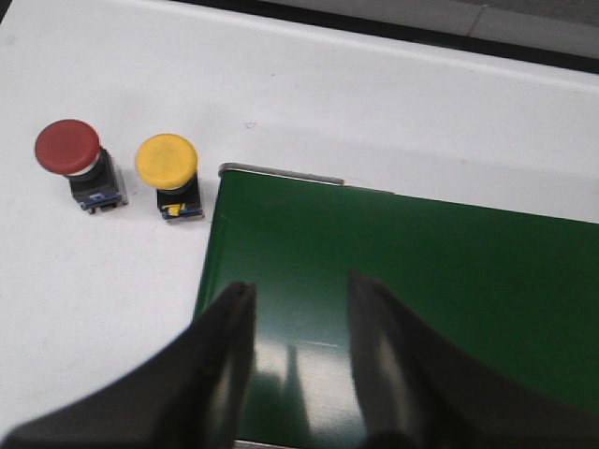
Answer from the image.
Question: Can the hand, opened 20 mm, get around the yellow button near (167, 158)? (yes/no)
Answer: No

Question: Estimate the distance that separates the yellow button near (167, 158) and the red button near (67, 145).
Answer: Approximately 61 mm

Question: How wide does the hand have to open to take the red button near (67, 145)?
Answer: Approximately 38 mm

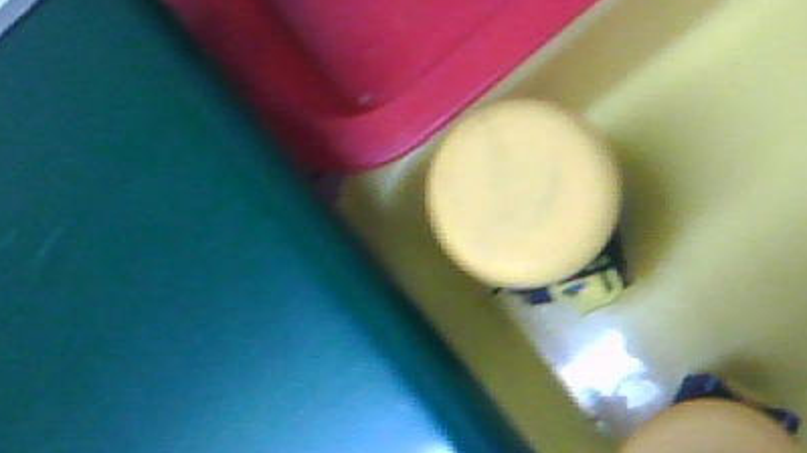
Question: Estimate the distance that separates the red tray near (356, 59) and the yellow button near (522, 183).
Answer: Approximately 107 mm

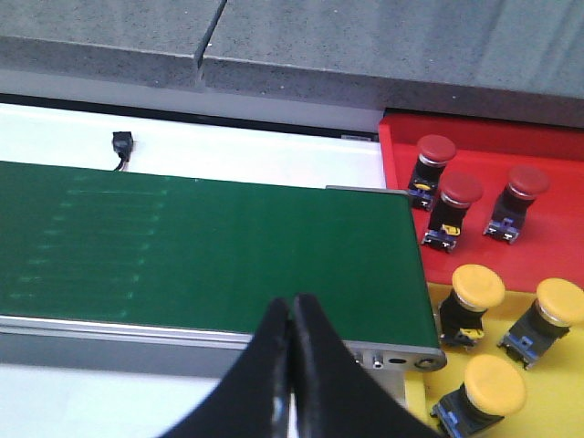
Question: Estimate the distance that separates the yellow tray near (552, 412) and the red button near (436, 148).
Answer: Approximately 241 mm

